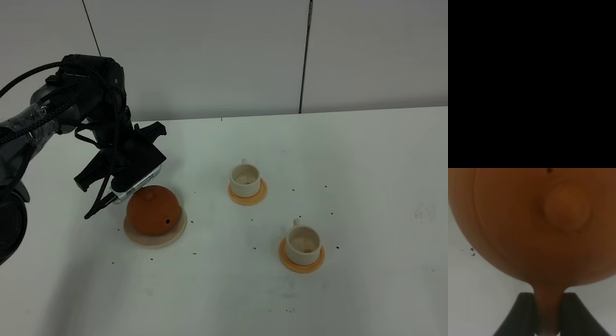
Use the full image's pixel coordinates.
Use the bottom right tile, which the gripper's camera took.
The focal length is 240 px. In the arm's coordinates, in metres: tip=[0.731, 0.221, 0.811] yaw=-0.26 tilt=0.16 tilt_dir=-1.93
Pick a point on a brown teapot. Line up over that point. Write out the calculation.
Brown teapot: at (564, 193)
Spot straight below the gripper: (550, 298)
Offset right in the picture ≈ 0.003 m
Offset up in the picture ≈ 0.056 m
Picture right, in the arm's axes = (cos(yaw), sin(yaw)) = (cos(-0.26), sin(-0.26)) = (0.966, -0.257)
Picture up, in the arm's axes = (-sin(yaw), cos(yaw)) = (0.257, 0.966)
Move = offset right * picture right + offset up * picture up = 0.003 * (0.966, -0.257) + 0.056 * (0.257, 0.966) = (0.017, 0.053) m
Target = tip + move = (0.731, 0.221) + (0.017, 0.053) = (0.748, 0.274) m
Length of the move = sqrt(0.017^2 + 0.053^2) = 0.056 m
Lined up before moving (within 0.02 m)? 0.056 >= 0.02, so no
